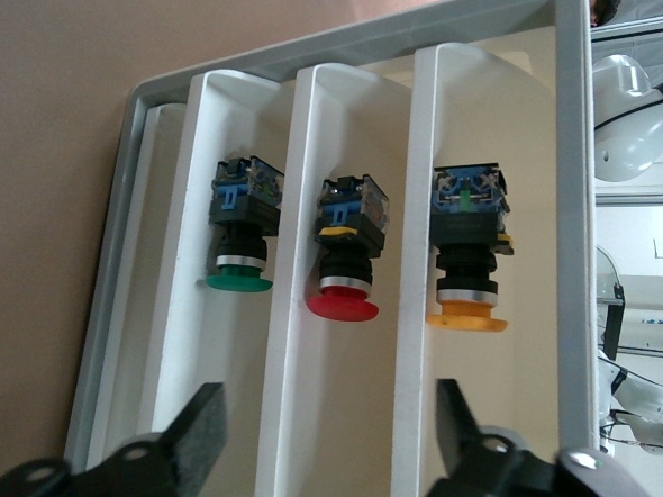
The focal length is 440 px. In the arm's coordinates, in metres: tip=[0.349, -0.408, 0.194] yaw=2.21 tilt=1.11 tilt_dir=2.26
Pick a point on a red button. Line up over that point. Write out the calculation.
Red button: pixel (346, 254)
Going straight down, the gripper lands at: (39, 337)
Offset right in the picture ≈ 0.067 m
Offset up in the picture ≈ 0.046 m
Picture right, in the arm's axes = (cos(yaw), sin(yaw)) = (cos(2.21), sin(2.21)) = (-0.597, 0.803)
Picture up, in the arm's axes = (-sin(yaw), cos(yaw)) = (-0.803, -0.597)
Move = offset right × picture right + offset up × picture up = 0.067 × (-0.597, 0.803) + 0.046 × (-0.803, -0.597) = (-0.077, 0.026) m
Target = tip + move = (0.349, -0.408) + (-0.077, 0.026) = (0.272, -0.382) m
Distance to move = √((-0.077)² + 0.026²) = 0.081 m
Lined up before the move (within 0.02 m)? 0.081 ≥ 0.02, so no
